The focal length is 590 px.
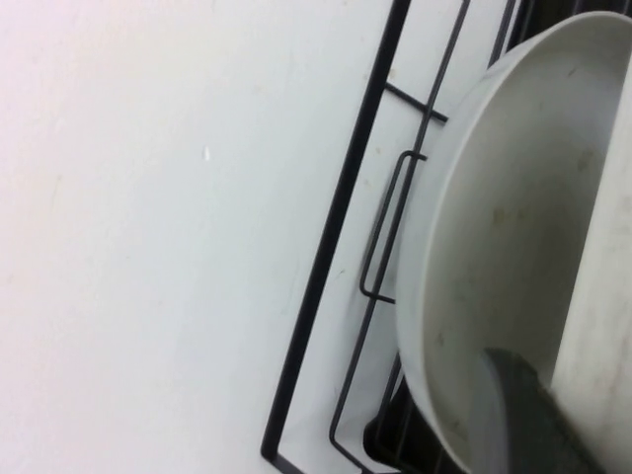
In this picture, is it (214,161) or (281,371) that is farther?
(281,371)

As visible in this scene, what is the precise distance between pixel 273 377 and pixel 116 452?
84mm

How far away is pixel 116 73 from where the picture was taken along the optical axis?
0.224m

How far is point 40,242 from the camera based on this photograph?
21.8 cm

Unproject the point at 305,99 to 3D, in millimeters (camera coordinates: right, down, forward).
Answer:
(-3, -69, 282)

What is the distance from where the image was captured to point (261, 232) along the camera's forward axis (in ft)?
0.916

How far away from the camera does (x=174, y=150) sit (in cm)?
24.3

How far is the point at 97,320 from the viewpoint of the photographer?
0.237m

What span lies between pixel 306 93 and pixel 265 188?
0.049 m

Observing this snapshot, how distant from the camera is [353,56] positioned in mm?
297

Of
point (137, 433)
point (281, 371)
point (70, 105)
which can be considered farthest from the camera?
point (281, 371)

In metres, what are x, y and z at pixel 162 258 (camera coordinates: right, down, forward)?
(-0.062, 0.005, 0.249)

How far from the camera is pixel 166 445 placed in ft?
0.875

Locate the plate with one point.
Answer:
(493,247)

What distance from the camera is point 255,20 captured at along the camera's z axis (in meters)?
0.255

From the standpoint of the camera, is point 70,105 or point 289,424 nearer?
point 70,105

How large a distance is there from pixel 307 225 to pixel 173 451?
0.402 ft

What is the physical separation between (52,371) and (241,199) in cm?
10.3
